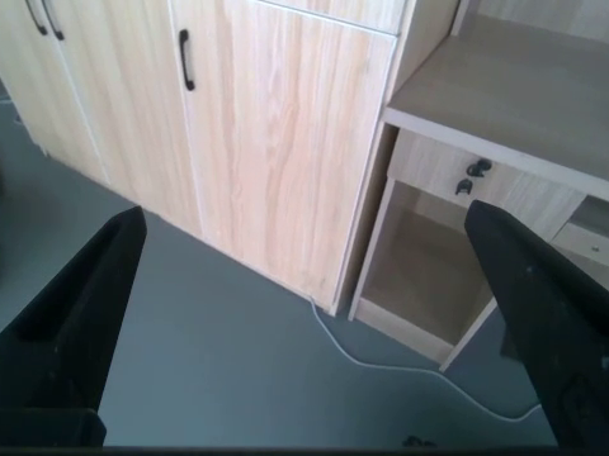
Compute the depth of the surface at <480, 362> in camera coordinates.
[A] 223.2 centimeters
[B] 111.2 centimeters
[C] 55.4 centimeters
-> B
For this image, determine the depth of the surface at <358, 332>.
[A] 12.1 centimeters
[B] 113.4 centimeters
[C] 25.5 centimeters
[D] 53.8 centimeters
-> B
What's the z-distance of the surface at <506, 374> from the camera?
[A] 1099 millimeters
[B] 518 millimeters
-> A
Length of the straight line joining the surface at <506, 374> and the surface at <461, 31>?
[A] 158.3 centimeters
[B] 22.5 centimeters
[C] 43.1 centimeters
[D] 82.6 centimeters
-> D
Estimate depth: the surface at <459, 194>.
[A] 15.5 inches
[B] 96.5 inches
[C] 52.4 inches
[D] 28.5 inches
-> D
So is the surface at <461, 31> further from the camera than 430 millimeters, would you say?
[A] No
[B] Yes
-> B
